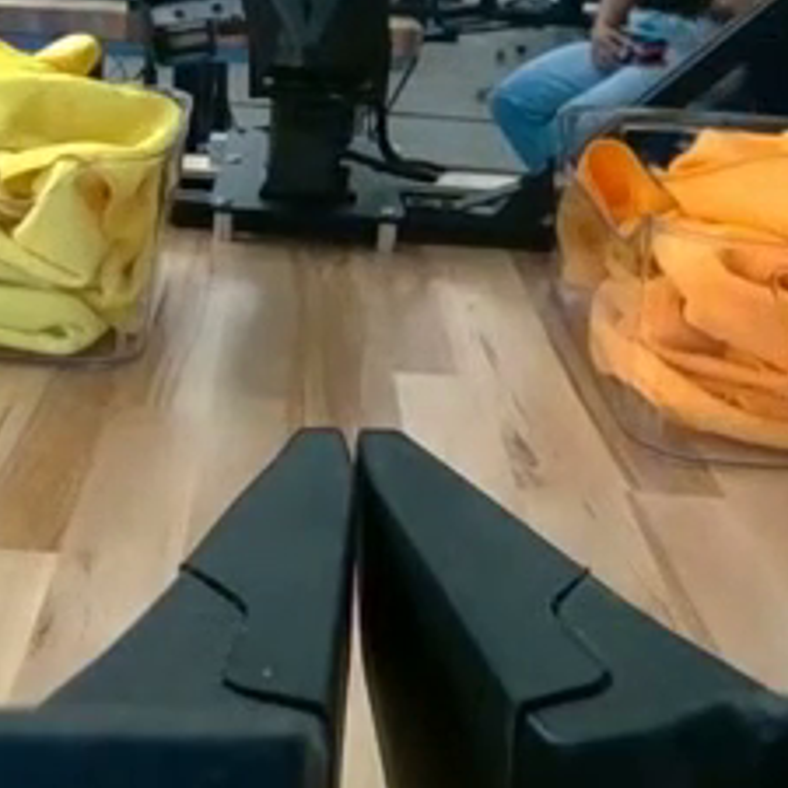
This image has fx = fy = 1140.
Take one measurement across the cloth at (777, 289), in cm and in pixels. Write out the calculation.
True span ≈ 14.9 cm
Edges: (777, 134), (777, 446)
Span in the image = 446 − 134 = 312 px
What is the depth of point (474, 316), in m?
0.645
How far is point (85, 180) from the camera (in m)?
0.531
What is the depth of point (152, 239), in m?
0.586
